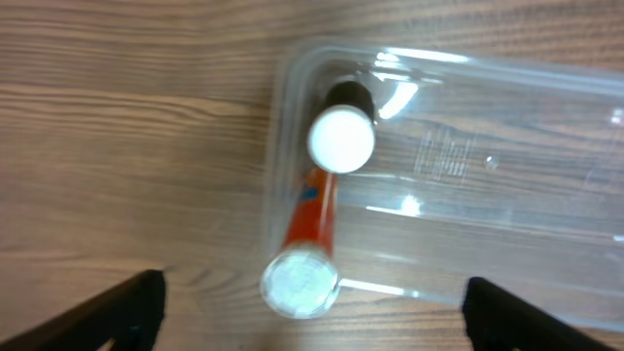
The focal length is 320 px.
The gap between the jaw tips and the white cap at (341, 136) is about 7.2 centimeters.
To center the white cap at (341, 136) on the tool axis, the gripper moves 1.4 centimeters to the right and 2.5 centimeters up.
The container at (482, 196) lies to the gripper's right.
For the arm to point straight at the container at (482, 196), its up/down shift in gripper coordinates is 5.9 centimeters down.
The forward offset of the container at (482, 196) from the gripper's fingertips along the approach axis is 15.9 centimeters.
